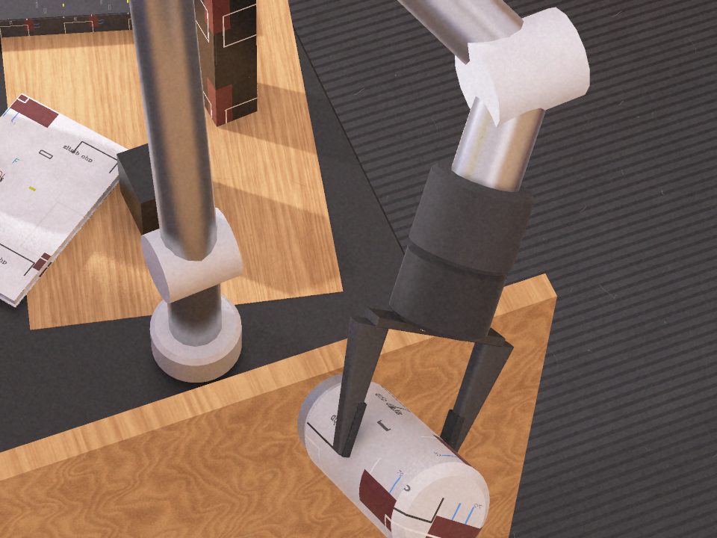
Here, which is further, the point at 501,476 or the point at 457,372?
the point at 501,476

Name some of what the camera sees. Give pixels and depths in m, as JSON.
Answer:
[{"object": "book", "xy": [46, 189], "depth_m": 1.891}]

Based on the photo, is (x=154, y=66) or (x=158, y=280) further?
(x=158, y=280)

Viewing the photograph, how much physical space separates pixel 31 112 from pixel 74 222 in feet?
0.40

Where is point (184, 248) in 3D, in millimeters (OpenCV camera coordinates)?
(-129, -15, 1671)

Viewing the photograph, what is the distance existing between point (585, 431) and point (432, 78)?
52.5 centimetres

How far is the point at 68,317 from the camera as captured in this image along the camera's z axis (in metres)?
1.84

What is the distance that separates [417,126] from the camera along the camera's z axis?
2.77m

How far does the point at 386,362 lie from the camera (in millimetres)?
1546

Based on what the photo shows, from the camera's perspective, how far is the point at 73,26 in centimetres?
198.8

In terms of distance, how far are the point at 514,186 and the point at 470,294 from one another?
6.9 centimetres

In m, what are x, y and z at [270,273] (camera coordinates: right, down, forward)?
(-0.073, 0.004, 1.866)

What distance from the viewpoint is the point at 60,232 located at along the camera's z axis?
1868mm

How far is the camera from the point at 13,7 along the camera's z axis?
1.98 m

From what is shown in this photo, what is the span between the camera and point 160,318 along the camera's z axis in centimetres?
179.8

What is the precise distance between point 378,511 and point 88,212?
2.077 ft

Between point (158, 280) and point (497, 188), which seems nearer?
point (497, 188)

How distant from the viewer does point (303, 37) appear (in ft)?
9.31
